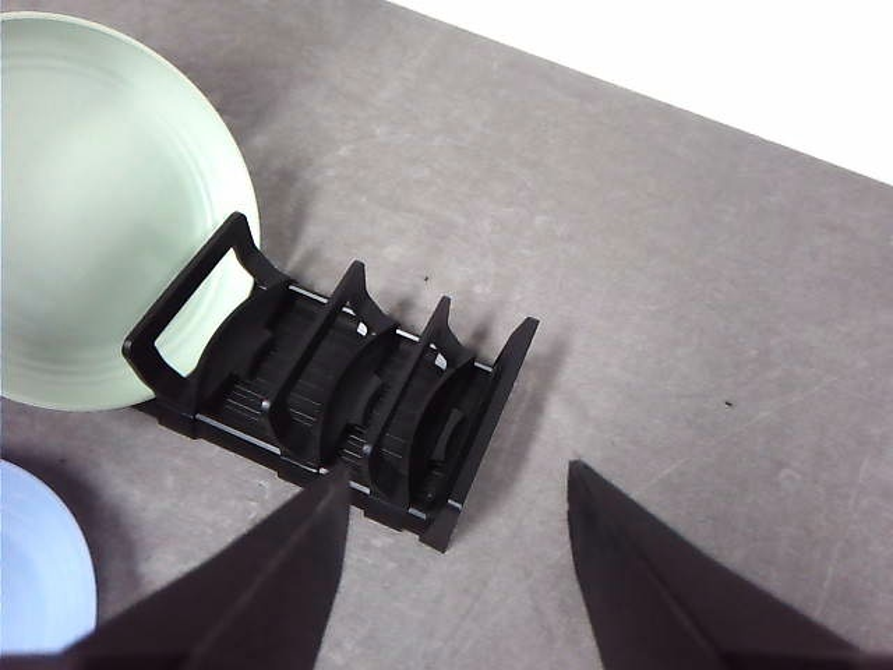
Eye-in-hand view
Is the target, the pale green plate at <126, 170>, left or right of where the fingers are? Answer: Left
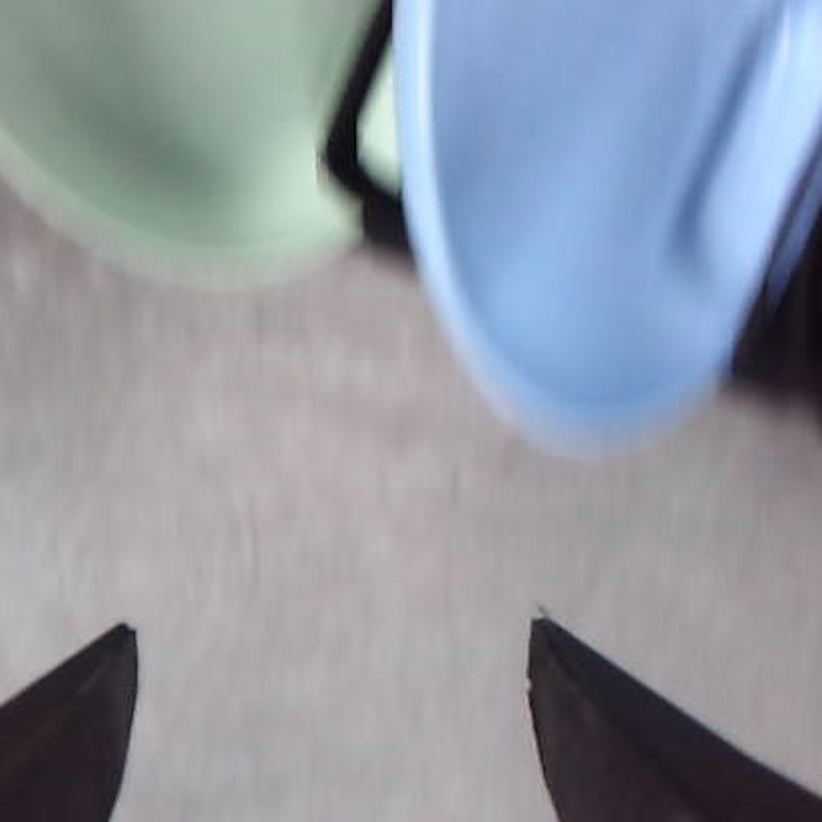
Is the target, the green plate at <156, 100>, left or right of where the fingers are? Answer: Left
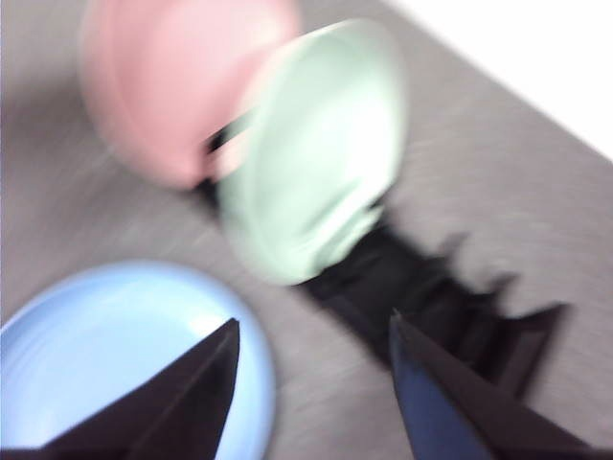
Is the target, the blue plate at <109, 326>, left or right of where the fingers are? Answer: Left
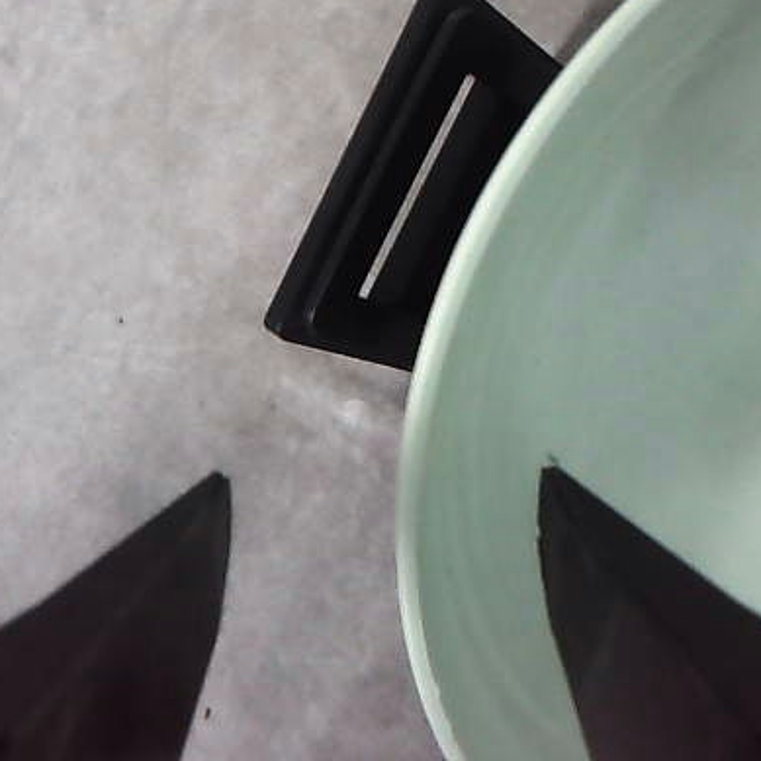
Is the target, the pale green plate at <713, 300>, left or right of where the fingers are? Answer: Right
